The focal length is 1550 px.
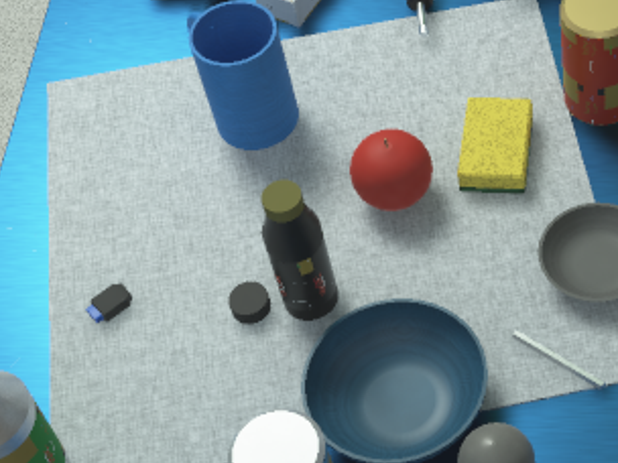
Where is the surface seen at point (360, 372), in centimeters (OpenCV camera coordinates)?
(4.1, 11.0, 122.2)

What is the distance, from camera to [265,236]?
1.192 meters

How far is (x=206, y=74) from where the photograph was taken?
4.289ft

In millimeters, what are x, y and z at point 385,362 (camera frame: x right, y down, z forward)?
(60, 103, 1225)

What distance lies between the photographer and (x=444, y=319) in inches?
47.54

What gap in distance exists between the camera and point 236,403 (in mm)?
1232

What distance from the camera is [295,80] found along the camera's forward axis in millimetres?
1415

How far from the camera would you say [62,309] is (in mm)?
1311

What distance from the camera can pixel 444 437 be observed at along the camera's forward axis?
1.170 m

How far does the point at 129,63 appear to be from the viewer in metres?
1.462

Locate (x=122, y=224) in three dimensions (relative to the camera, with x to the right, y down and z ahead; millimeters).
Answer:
(-156, -7, 1351)

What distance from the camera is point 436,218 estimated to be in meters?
1.302
